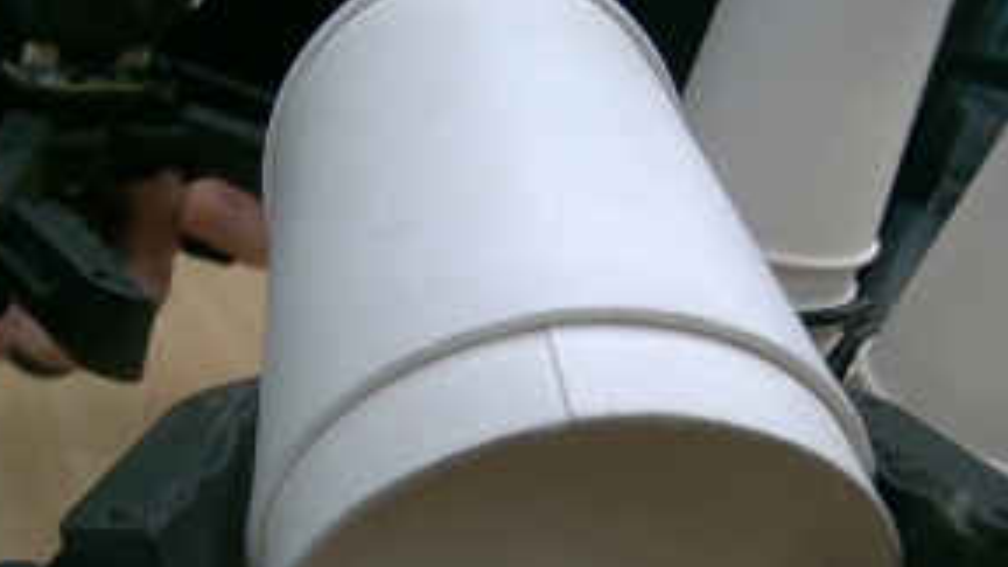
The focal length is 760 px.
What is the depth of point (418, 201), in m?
0.08
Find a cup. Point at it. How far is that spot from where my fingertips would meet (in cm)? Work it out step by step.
Where the fingertips would meet: pixel (523, 446), depth ~ 11.2 cm
Cup: pixel (547, 404), depth ~ 5.9 cm
Ahead = object depth - fingertip depth = 5.9 - 11.2 = -5.3 cm
Right of the fingertips ~ -0.2 cm
Down from the fingertips ~ -0.7 cm
Distance = sqrt(ahead**2 + right**2 + down**2) = sqrt((-5.3)**2 + (-0.2)**2 + (-0.7)**2) = 5.3 cm
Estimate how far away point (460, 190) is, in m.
0.08
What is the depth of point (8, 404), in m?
0.38
